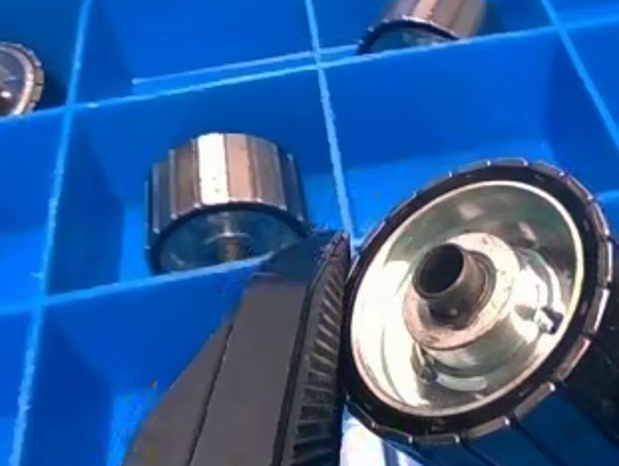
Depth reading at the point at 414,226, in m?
0.100
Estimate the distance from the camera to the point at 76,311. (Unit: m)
0.143
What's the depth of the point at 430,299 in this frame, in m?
0.085
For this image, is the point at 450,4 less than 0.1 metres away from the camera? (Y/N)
N
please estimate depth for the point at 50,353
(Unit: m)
0.140
